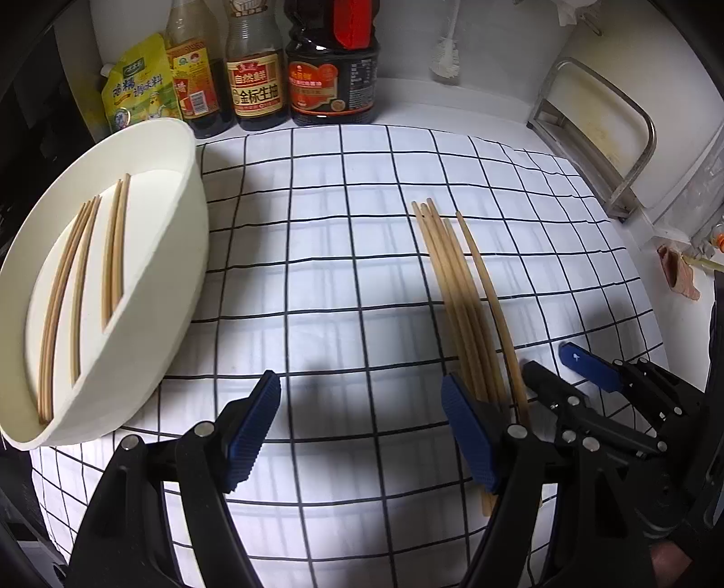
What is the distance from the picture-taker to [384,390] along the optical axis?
154mm

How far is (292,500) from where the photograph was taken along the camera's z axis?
0.122 metres

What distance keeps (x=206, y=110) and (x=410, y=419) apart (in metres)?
0.365

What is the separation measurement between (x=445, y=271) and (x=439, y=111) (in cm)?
28.6

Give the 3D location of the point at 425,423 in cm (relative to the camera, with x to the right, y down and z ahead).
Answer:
(3.7, 6.9, 14.6)

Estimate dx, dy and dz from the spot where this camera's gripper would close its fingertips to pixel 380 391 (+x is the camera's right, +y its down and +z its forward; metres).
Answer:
(0.011, 0.016, 0.023)

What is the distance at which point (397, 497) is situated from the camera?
0.126 metres

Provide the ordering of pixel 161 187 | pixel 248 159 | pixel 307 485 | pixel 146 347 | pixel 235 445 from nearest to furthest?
pixel 235 445 < pixel 146 347 < pixel 307 485 < pixel 161 187 < pixel 248 159

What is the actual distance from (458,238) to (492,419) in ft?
0.516

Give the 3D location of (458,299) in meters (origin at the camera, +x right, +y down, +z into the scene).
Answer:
(0.066, -0.003, 0.180)

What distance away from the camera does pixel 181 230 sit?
0.375 ft

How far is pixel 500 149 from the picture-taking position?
0.252 m

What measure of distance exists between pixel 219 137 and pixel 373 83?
0.195 m

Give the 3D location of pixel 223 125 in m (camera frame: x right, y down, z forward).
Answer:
(-0.172, -0.223, 0.262)

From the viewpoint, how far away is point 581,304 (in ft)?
0.613

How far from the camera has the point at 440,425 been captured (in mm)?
146

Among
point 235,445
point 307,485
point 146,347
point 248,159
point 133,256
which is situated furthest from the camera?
point 248,159

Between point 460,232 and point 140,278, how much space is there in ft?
0.701

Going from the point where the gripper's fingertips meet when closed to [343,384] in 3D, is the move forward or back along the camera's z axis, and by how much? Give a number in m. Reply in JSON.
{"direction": "forward", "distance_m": 0.023}

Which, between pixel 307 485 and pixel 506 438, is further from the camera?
pixel 307 485

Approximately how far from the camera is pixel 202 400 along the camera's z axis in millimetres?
141

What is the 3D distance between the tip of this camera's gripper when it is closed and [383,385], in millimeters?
31

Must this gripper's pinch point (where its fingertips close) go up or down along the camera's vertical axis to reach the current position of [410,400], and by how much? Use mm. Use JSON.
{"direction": "down", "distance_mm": 21}

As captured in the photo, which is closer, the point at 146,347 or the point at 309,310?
the point at 146,347

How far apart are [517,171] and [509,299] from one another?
0.539ft

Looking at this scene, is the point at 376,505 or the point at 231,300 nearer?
the point at 376,505

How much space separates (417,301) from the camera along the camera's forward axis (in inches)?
7.07
